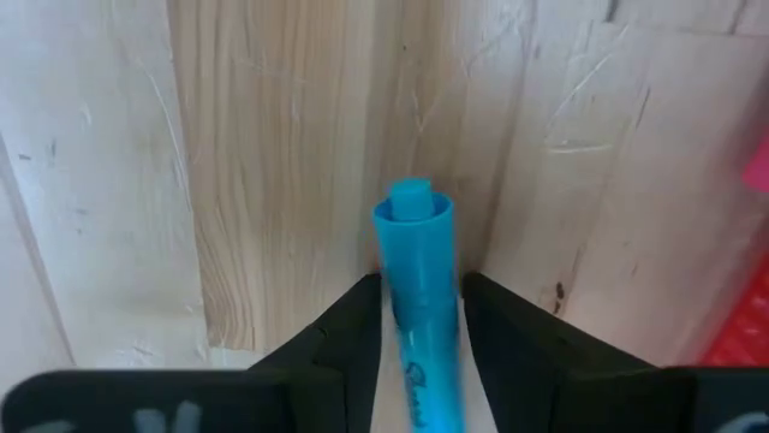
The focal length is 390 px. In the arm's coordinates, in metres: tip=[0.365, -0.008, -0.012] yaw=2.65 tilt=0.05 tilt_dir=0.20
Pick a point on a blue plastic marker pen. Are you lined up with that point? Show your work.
Blue plastic marker pen: pixel (415, 214)
Spot straight below the gripper: (423, 285)
Offset right in the picture ≈ -0.004 m
Offset up in the picture ≈ 0.026 m
Picture right, in the arm's axes = (cos(yaw), sin(yaw)) = (cos(2.65), sin(2.65)) = (-0.882, 0.472)
Picture up, in the arm's axes = (-sin(yaw), cos(yaw)) = (-0.472, -0.882)
Move = offset right * picture right + offset up * picture up = -0.004 * (-0.882, 0.472) + 0.026 * (-0.472, -0.882) = (-0.009, -0.025) m
Goal = tip + move = (0.365, -0.008) + (-0.009, -0.025) = (0.356, -0.033) m
Length of the move = sqrt((-0.009)^2 + (-0.025)^2) = 0.027 m
Lined up (within 0.02 m)? 0.027 >= 0.02, so no
